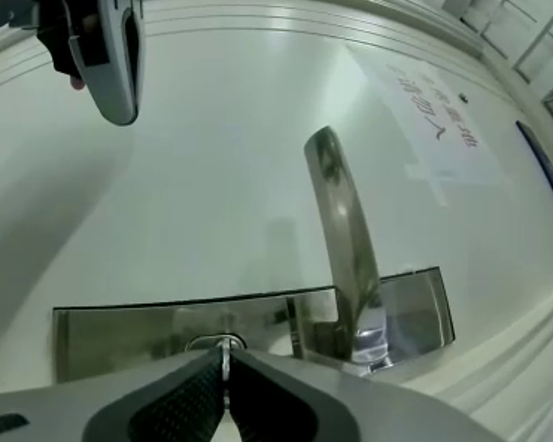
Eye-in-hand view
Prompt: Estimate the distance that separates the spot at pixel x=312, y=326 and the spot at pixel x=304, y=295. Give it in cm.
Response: Straight line: 2.3 cm.

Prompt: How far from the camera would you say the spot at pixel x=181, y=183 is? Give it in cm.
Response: Looks like 18.5 cm.

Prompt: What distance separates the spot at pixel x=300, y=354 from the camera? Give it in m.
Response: Depth: 0.138 m.

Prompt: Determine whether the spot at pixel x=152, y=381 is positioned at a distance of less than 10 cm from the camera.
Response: yes

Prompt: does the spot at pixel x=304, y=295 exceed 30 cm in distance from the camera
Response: no

